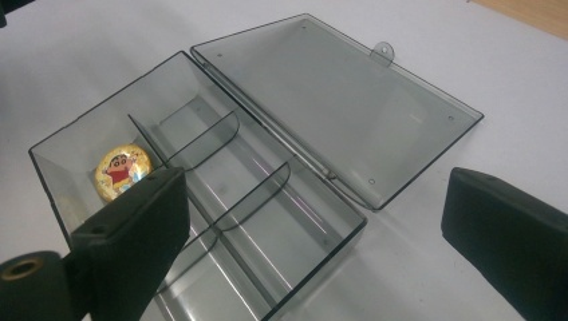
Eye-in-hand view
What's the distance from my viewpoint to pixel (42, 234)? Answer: 21.0 centimetres
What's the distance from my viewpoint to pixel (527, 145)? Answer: 19.1 centimetres
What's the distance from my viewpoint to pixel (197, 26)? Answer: 30.3 centimetres
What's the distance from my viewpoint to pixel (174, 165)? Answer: 20.1 centimetres
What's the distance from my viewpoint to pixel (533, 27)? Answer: 23.8 centimetres
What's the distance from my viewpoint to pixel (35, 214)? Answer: 21.9 centimetres
